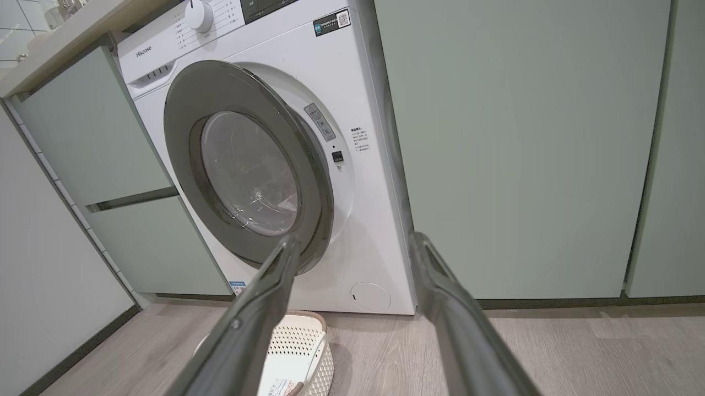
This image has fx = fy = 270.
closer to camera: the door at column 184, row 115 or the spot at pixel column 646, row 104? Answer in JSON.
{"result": "spot at pixel column 646, row 104"}
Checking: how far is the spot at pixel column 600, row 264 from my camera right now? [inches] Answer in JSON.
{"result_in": 21.0}
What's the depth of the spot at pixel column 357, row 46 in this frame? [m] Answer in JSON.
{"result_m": 0.471}
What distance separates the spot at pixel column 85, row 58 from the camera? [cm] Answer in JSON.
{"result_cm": 63.4}
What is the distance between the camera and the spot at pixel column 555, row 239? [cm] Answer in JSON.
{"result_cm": 53.5}
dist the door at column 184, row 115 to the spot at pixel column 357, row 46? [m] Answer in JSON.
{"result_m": 0.431}
